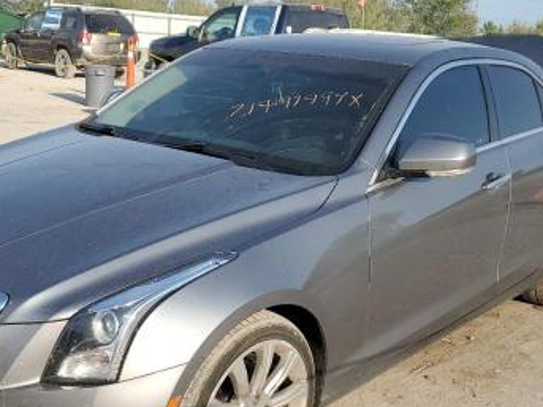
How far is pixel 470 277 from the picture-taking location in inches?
154

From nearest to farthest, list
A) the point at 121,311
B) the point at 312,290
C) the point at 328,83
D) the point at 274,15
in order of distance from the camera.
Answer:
the point at 121,311, the point at 312,290, the point at 328,83, the point at 274,15

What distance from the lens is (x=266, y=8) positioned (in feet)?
52.8

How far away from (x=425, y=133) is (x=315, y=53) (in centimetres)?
81

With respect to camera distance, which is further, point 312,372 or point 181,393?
point 312,372

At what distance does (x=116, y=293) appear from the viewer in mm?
2404

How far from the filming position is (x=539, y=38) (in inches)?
358

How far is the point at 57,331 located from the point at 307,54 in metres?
2.26

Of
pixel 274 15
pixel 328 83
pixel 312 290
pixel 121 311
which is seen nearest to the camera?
pixel 121 311

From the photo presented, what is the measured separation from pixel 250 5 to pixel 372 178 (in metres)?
13.7

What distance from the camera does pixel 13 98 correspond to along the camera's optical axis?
15.8 m

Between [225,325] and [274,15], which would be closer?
[225,325]

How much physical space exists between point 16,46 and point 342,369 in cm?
2302

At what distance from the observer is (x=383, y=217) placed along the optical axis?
10.7 ft

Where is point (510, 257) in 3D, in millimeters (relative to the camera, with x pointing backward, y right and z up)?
(-4286, 1286, -292)

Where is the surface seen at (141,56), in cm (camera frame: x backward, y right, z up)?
(-2774, -454, 513)

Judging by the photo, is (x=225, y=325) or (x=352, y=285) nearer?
(x=225, y=325)

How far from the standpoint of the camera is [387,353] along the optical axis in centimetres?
342

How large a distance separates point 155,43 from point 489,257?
52.8 feet

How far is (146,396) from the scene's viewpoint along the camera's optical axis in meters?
2.37

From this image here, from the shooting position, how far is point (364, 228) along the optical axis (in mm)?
3154

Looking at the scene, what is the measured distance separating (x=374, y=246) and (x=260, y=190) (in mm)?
531

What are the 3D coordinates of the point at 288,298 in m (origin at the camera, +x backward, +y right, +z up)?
(-2.78, 0.06, -0.34)
